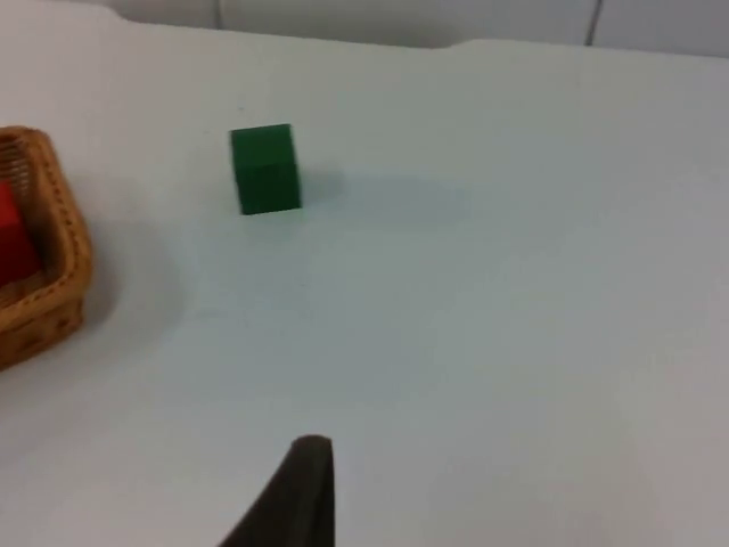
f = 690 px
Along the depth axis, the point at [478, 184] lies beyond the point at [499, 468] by 168 mm.
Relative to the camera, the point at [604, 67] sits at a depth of 696 mm.
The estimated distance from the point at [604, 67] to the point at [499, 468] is 459 mm.
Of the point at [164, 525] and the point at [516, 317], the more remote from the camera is the point at [516, 317].
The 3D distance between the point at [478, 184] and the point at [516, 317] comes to 144 mm.
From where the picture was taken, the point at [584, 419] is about 440 mm away.
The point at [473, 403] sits 449 mm from the camera.
